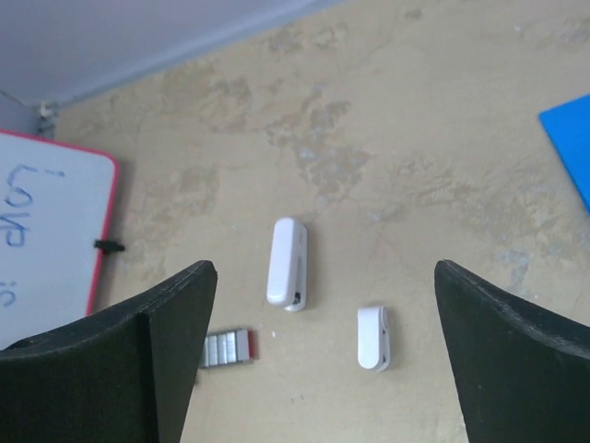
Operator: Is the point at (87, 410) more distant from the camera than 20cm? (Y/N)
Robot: N
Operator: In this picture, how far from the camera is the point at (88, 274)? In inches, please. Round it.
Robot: approx. 24in
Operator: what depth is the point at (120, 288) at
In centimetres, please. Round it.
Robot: approx. 61cm
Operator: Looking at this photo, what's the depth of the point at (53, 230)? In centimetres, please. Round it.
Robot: approx. 60cm
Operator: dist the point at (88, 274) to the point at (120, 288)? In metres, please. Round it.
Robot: approx. 0.05m
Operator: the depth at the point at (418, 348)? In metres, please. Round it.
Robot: approx. 0.40m
